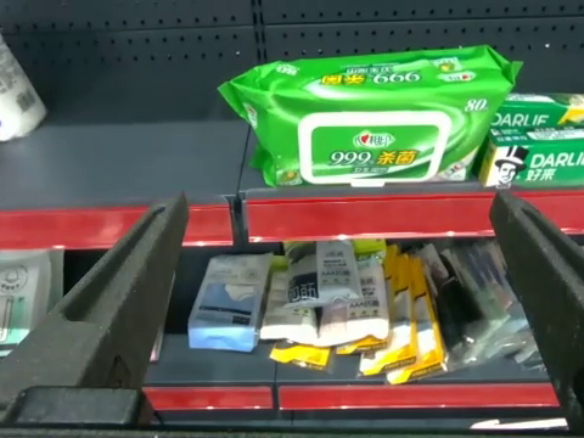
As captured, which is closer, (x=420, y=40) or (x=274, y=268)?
(x=420, y=40)

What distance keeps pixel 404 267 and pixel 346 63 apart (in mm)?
549

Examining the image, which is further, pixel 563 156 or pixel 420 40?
pixel 420 40

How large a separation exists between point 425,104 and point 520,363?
68.5cm

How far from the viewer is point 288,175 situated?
1.173ft

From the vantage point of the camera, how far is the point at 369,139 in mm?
323

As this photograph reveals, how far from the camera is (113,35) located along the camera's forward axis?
22.11 inches

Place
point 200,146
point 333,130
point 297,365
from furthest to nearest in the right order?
point 297,365
point 200,146
point 333,130

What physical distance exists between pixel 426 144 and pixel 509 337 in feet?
2.00

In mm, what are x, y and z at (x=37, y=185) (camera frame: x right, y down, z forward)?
(-257, -34, 409)

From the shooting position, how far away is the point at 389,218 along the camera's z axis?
380 millimetres

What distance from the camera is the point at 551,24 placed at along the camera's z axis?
0.55 metres

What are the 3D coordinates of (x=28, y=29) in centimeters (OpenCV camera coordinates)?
(-36.4, -26.2, 56.0)

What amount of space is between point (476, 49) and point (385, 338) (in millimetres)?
518

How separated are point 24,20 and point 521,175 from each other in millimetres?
655

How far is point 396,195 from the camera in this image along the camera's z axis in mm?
370

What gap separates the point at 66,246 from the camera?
15.52 inches

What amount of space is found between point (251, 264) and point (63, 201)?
16.96 inches

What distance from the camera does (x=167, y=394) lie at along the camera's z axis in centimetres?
69.0

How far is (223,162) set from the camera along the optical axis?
421 mm

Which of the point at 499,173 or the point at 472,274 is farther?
the point at 472,274

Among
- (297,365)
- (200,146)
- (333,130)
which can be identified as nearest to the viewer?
(333,130)

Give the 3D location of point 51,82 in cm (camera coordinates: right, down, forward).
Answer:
(-33.8, -19.3, 56.8)
